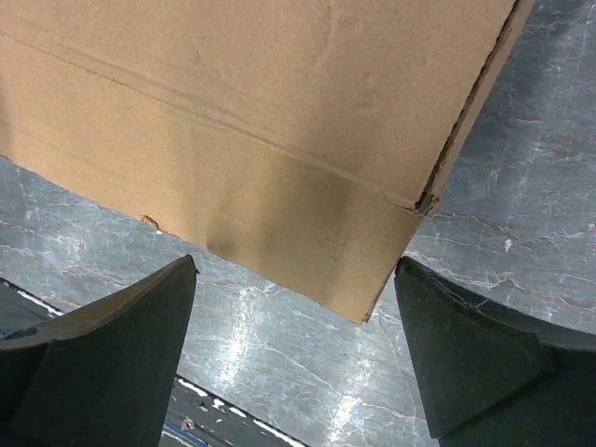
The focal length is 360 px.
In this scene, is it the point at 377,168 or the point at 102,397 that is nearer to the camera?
the point at 102,397

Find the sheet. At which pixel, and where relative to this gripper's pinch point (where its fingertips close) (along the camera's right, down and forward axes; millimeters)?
(260, 121), offset (-11, -52, -27)

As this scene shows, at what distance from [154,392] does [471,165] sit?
157 millimetres

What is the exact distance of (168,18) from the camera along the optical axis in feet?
0.392

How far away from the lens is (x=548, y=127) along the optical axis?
0.151 m

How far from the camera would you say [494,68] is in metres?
0.098

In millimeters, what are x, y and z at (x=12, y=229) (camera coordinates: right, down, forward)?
(-238, 4, 300)

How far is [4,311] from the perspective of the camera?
1.139 feet

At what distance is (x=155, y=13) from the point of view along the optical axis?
0.120 meters

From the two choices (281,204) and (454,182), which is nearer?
(281,204)

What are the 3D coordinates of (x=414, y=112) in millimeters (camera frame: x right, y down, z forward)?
(34, -33, 106)

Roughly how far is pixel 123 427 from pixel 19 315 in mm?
340

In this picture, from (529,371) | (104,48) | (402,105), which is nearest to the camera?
(529,371)

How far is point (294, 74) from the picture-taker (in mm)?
113

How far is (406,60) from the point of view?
0.337 ft

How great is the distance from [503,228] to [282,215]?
0.110 m

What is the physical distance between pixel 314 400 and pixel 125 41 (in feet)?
0.780

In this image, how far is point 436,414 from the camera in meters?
0.105
